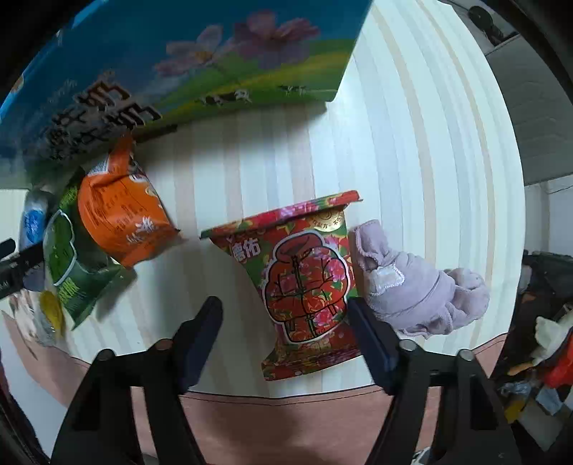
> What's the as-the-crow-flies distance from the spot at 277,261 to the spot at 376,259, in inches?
2.3
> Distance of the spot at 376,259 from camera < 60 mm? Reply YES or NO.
NO
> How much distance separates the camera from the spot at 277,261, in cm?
12.3
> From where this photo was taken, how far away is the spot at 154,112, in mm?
116
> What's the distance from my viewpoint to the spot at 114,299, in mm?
177
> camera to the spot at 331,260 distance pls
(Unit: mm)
123
